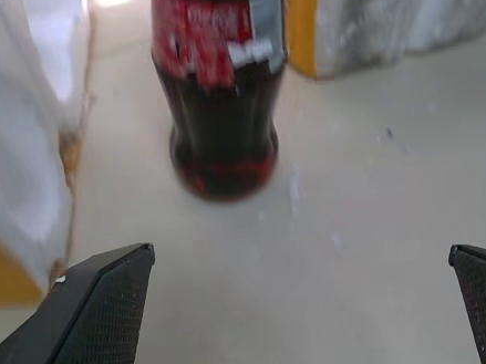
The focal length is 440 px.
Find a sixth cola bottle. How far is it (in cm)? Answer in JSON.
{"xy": [217, 6], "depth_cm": 15.2}
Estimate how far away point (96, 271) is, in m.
0.078
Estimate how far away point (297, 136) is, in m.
0.258
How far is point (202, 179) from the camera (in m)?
0.226
